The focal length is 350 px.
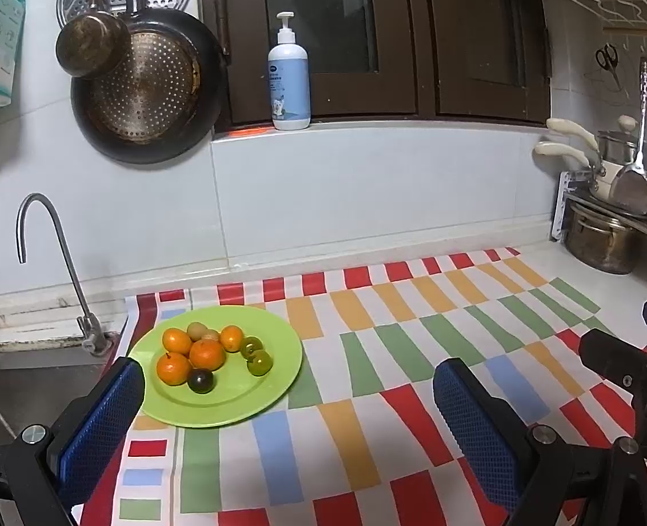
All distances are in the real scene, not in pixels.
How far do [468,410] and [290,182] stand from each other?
0.471 m

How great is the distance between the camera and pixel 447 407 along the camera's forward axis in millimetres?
100

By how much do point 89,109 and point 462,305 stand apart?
0.601 m

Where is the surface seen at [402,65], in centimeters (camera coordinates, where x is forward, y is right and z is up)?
(54.9, 15.0, 35.2)

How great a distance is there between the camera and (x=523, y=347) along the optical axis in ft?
1.315

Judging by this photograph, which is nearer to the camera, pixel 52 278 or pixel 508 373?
pixel 508 373

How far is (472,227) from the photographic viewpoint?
645 millimetres

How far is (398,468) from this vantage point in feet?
0.885

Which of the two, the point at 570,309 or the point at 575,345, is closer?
the point at 575,345

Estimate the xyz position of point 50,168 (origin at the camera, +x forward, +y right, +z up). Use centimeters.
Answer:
(39.7, -40.8, 14.4)

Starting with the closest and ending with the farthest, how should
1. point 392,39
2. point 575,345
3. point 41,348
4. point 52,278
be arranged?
point 575,345, point 41,348, point 52,278, point 392,39

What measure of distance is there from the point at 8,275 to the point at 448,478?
0.713 metres

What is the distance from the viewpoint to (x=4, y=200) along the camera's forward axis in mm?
386

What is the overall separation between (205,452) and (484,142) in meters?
0.646

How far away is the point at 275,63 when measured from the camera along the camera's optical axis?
17.58 inches

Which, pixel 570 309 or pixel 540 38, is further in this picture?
pixel 540 38

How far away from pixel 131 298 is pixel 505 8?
3.095 feet

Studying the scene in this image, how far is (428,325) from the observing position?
0.464 metres

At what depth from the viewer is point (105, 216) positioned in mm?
457

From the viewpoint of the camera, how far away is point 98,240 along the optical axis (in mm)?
468

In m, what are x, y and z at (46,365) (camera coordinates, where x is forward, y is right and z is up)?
(0.398, -0.419, -0.161)

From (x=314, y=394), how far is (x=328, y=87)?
1.542 ft

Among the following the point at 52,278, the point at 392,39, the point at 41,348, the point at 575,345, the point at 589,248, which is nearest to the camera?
the point at 575,345
